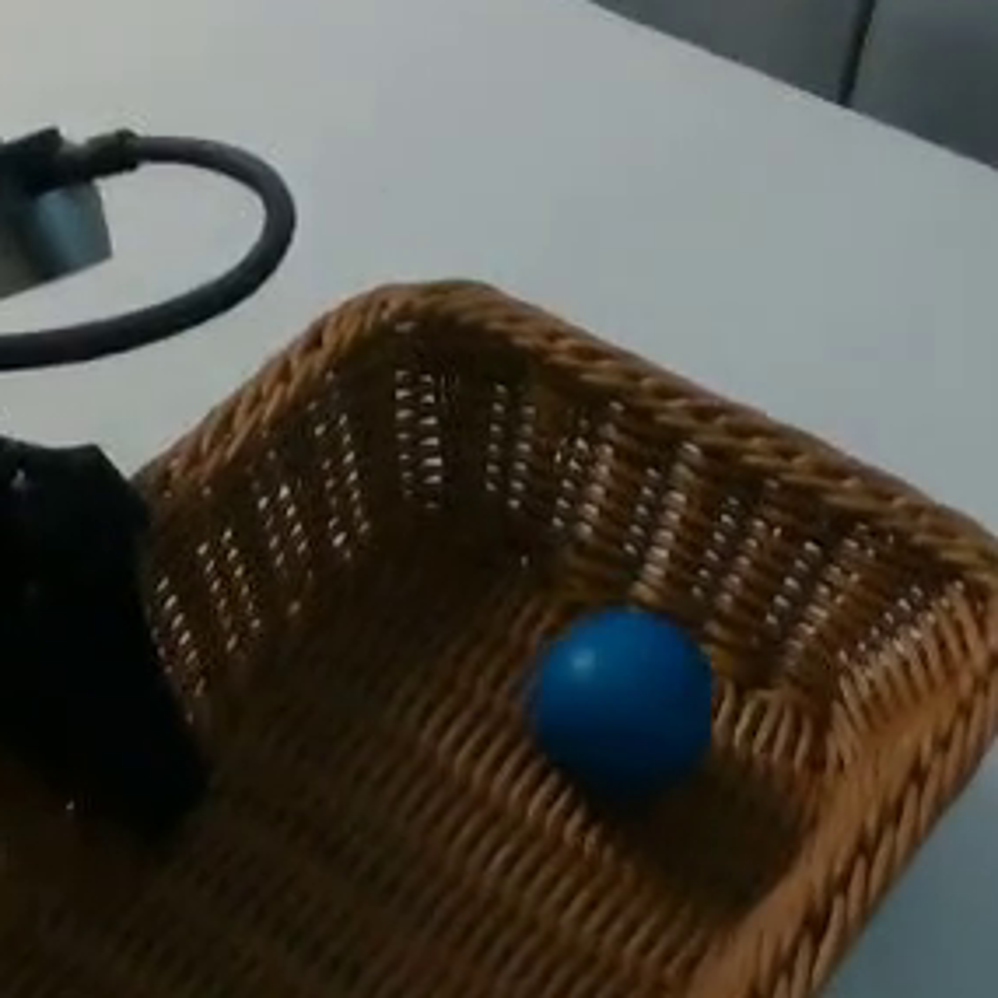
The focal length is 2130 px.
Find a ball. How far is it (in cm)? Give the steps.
Position in the image: (625, 691)
Edge pixels: (561, 638), (692, 769)
Size in pixels = √((692 - 561)² + (769 - 638)²) = 185 px
Actual size ≈ 4.5 cm
Depth = focal length · actual size / size in pixels = 2130 · 4.5 / 185 = 51.8 cm
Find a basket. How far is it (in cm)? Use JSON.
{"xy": [950, 663], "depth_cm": 49.9}
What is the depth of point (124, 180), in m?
0.69
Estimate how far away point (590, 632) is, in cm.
51.6
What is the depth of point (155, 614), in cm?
51.3
